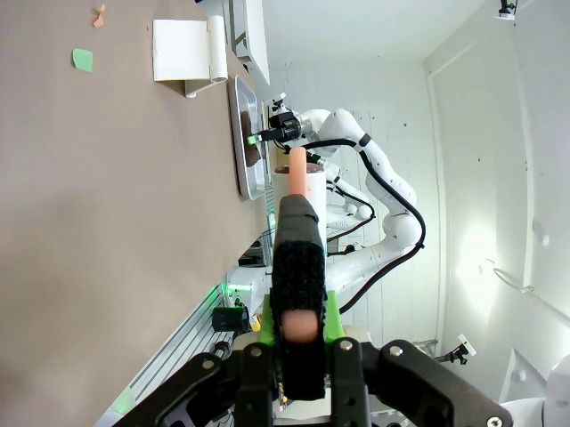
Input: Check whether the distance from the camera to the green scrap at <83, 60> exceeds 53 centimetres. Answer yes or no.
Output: No
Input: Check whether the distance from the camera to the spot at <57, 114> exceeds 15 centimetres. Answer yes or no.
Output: Yes
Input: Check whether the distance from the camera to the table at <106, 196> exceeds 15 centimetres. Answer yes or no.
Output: Yes
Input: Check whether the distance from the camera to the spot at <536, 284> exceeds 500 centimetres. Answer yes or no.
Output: No
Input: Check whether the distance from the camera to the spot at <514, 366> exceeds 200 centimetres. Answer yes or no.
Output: Yes
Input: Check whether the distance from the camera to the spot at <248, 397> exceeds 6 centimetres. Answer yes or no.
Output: Yes
